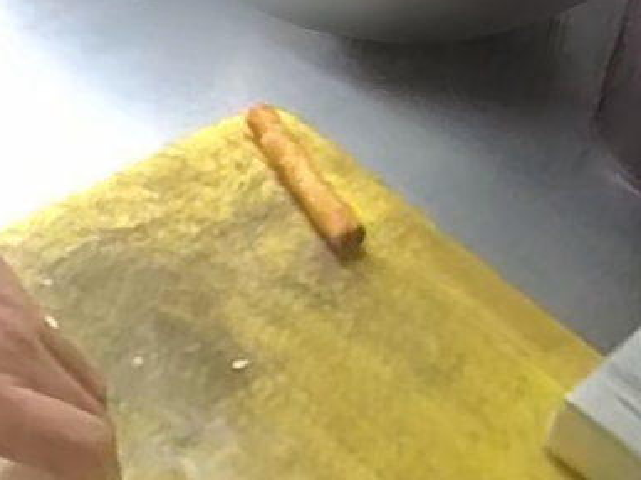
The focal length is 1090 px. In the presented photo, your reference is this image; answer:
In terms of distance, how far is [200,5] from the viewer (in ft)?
2.35

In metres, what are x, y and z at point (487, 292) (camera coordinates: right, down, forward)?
(0.081, 0.026, 0.530)

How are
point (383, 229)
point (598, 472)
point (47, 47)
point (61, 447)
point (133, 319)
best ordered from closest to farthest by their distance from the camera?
point (61, 447)
point (598, 472)
point (133, 319)
point (383, 229)
point (47, 47)

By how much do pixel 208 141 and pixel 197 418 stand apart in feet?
0.59

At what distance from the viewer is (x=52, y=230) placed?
0.54 meters

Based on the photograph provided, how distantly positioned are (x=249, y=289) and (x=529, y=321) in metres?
0.13

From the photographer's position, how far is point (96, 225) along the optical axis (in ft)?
1.78

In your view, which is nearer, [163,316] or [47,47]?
[163,316]

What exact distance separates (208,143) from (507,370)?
0.671 ft

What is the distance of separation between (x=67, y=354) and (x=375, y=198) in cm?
22.7

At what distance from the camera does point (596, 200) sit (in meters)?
0.63

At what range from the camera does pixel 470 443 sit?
0.47 metres

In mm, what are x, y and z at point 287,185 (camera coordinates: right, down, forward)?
(-17, -28, 558)

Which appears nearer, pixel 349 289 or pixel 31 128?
pixel 349 289

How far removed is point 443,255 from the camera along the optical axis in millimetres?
546

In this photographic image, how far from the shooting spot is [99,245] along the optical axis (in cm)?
53.2

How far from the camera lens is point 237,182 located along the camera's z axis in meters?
0.57

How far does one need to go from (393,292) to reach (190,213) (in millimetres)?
111

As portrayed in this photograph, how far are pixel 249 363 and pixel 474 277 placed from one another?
0.403 ft

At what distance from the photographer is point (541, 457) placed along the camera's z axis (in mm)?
469

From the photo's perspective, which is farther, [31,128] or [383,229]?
[31,128]

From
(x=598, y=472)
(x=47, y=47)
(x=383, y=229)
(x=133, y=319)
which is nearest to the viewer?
(x=598, y=472)

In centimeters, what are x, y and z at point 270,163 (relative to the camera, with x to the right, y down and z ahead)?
(-2.6, -4.0, 57.4)
